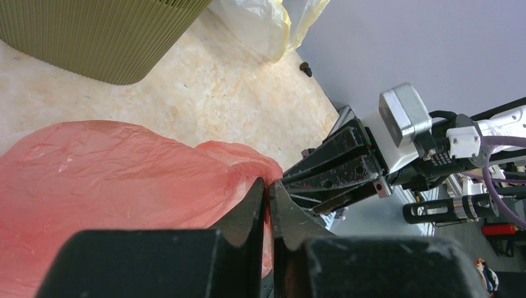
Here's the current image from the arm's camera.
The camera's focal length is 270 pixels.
* **the bag seen at [95, 174] left/right of gripper:** left
* **fingers to the bag seen at [95, 174] forward along the gripper's pointing direction:** 9.9 cm
